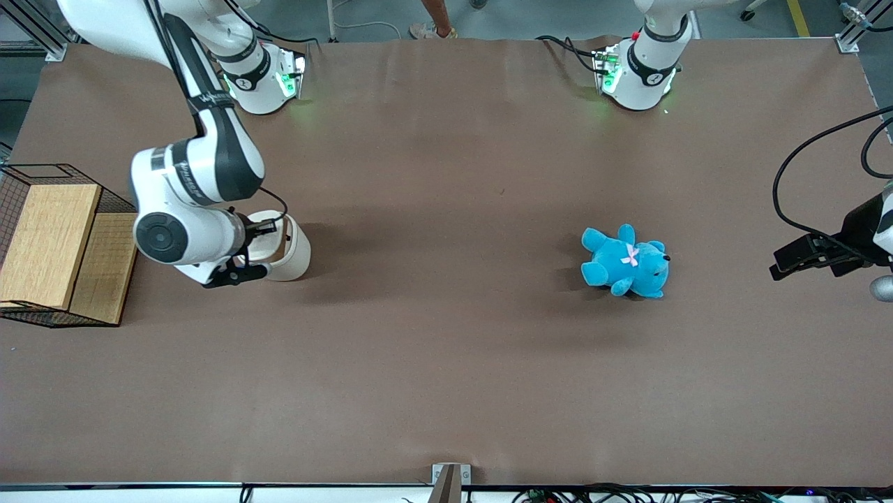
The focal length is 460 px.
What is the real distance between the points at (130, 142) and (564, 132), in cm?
119.6
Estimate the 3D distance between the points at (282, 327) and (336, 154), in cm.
48.0
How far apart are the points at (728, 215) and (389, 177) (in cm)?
87.4
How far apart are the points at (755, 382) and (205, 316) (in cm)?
127.0
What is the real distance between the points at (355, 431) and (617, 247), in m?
0.708
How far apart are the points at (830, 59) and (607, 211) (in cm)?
85.7
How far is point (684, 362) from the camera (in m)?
1.035
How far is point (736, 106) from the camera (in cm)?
128.0
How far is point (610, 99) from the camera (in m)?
1.284
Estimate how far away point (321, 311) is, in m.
1.095
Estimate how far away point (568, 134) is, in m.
1.254
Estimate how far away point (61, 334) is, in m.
1.081
